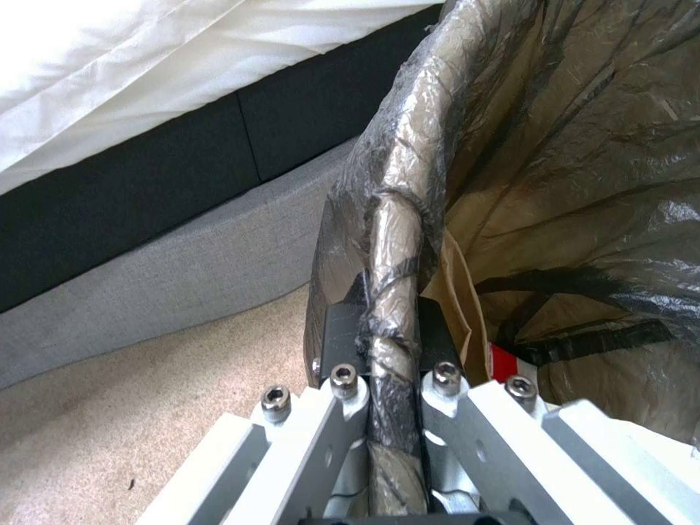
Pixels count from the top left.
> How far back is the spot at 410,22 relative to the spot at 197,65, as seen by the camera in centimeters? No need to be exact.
15cm
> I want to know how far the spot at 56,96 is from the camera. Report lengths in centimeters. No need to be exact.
40cm
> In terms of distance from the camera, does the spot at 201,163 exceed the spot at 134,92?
Yep
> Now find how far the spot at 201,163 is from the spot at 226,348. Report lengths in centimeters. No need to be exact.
26cm
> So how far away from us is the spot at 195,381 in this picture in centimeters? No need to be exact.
64cm
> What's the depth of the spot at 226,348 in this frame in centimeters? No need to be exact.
67cm
